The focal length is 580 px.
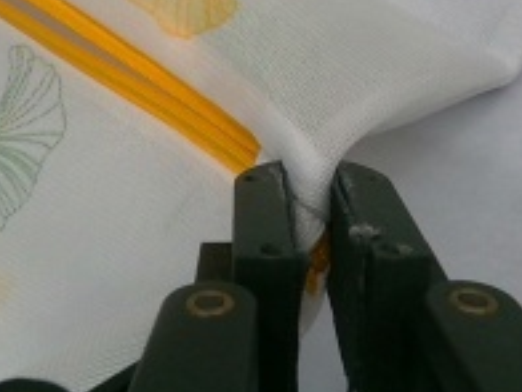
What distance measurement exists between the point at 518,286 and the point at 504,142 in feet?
0.109

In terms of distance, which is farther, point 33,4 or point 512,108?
point 33,4

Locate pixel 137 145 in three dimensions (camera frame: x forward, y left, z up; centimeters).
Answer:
(15.1, 3.2, 1.3)

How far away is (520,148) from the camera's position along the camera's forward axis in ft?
0.434

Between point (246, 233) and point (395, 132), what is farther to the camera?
point (395, 132)

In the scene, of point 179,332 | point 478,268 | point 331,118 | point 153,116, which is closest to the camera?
point 179,332

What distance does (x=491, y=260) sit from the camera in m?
0.128

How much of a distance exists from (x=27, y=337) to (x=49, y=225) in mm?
29

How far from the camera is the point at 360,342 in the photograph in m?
0.077

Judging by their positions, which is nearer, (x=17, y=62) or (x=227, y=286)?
(x=227, y=286)

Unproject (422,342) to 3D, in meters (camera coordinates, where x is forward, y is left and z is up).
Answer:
(0.070, -0.020, -0.018)

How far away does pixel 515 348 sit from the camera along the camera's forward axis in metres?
0.061

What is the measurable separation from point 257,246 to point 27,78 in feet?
0.388

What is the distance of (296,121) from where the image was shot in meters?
0.108

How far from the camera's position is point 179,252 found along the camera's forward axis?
13.9cm

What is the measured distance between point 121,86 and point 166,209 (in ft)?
0.122

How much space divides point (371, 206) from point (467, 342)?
29mm

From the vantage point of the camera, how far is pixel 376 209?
8.6 centimetres

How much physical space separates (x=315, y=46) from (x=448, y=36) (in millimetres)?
40

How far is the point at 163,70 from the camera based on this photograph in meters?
0.142

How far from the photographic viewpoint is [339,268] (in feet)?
0.296

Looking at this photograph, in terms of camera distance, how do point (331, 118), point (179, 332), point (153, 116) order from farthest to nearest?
point (153, 116) → point (331, 118) → point (179, 332)

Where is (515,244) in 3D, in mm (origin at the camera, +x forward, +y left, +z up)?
(127, -57, -11)
